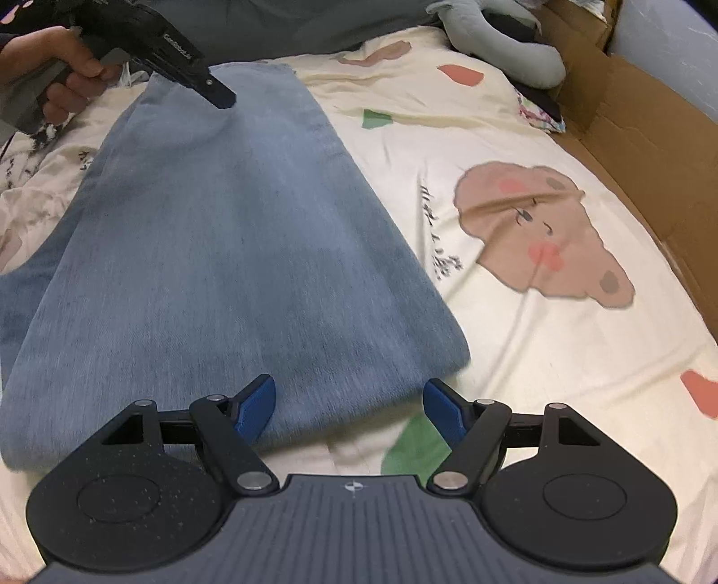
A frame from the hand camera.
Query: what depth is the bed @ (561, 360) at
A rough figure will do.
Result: 189 millimeters
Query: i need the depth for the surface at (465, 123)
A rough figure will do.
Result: 373 millimeters
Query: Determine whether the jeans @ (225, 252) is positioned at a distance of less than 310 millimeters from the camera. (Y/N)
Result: Y
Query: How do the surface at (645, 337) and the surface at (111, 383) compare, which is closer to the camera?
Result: the surface at (111, 383)
